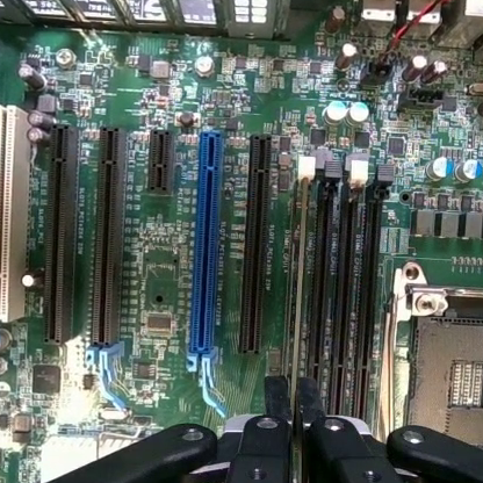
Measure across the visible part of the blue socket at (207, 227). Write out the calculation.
True span ≈ 9.0 cm
Edges: (201, 354), (212, 132)
Apparent span = sqrt((212 - 201)^2 + (354 - 132)^2) = 222 px
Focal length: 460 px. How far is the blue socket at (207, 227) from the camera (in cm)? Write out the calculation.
Distance from the camera = focal length * true span / apparent span = 460 * 9.0 / 222 = 18.6 cm
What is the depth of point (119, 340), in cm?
19.5
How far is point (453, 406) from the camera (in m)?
0.198
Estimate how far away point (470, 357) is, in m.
0.197
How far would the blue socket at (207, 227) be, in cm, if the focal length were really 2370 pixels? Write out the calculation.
Distance from the camera = focal length * true span / apparent span = 2370 * 9.0 / 222 = 96.1 cm
